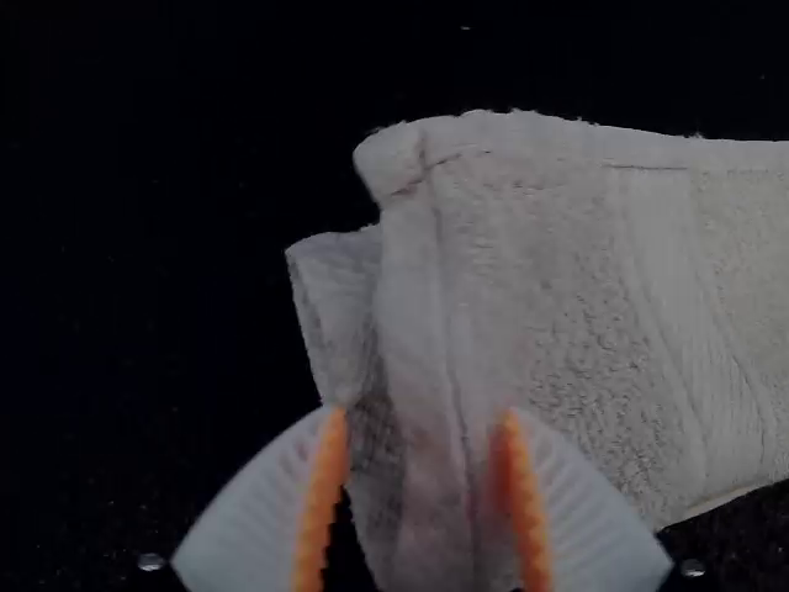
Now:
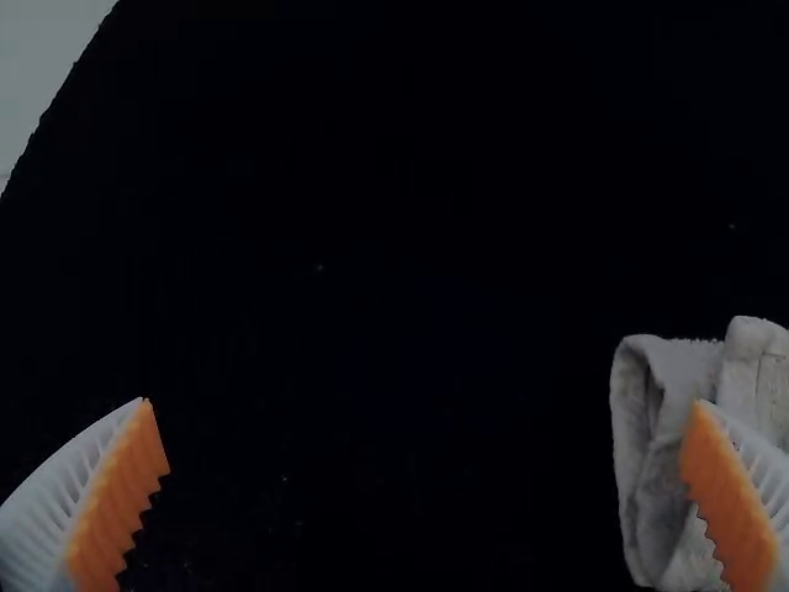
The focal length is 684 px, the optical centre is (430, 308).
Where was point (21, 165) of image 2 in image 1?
out of view
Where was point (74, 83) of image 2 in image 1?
out of view
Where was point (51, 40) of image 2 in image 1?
out of view
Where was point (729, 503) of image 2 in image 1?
on the gripper
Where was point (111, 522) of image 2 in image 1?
on the gripper
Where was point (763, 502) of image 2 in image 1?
on the gripper
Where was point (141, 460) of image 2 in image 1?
on the gripper
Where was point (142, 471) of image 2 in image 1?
on the gripper
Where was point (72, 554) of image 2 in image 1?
on the gripper
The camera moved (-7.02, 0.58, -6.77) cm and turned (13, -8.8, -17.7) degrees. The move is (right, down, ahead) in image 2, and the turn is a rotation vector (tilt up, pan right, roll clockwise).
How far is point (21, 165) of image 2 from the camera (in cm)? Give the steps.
In image 1: out of view, so can't triangulate
Depth by eye ≈ 24.8 cm
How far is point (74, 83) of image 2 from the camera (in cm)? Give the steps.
In image 1: out of view, so can't triangulate
Depth by eye ≈ 27.8 cm
